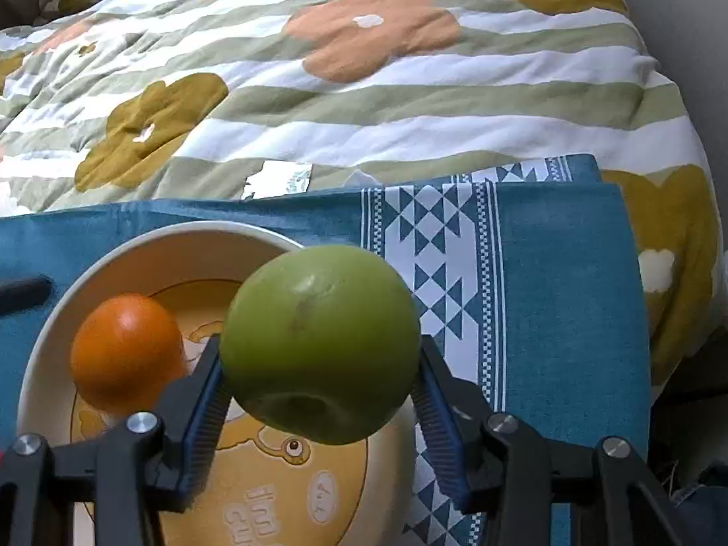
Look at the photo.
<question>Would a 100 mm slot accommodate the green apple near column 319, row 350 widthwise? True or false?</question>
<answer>True</answer>
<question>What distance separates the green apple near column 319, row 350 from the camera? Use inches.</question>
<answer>~3.3 in</answer>
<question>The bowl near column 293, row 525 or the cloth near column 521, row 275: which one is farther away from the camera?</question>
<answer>The cloth</answer>
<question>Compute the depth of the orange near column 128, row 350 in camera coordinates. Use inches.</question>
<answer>~5.8 in</answer>
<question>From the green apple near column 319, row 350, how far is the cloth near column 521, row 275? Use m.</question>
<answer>~0.127 m</answer>
